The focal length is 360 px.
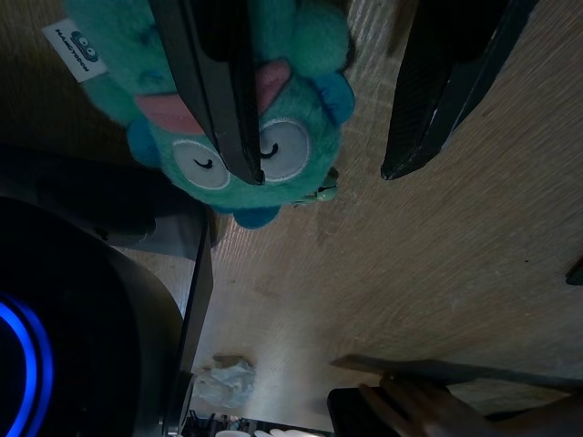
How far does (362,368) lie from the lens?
41.4cm

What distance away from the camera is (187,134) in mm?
115

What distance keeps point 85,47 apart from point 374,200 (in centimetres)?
13.9

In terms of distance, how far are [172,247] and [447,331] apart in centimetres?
23.8

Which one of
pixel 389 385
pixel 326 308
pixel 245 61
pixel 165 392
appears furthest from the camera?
pixel 389 385

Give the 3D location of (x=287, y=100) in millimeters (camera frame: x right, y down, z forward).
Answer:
(-2, -36, 105)

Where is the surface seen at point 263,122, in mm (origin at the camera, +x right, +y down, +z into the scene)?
(-8, -30, 107)

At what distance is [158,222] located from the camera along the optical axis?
0.213 metres

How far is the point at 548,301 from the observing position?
0.840 feet

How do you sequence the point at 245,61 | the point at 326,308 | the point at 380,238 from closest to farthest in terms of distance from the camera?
1. the point at 245,61
2. the point at 380,238
3. the point at 326,308

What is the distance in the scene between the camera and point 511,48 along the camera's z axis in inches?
2.67

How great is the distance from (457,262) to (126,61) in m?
0.209

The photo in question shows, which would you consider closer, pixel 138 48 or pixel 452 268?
pixel 138 48

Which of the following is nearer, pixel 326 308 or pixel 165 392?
pixel 165 392

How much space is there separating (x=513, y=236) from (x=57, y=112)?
0.783 feet

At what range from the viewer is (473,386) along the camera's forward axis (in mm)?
429

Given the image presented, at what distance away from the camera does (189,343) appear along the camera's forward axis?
17.0 cm

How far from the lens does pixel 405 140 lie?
100 mm

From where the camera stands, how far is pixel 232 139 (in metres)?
0.090

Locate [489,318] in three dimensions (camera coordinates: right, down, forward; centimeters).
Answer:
(15.4, 7.1, 28.6)

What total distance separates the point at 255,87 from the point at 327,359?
356 mm

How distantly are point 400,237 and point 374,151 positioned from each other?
68 millimetres

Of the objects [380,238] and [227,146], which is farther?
[380,238]
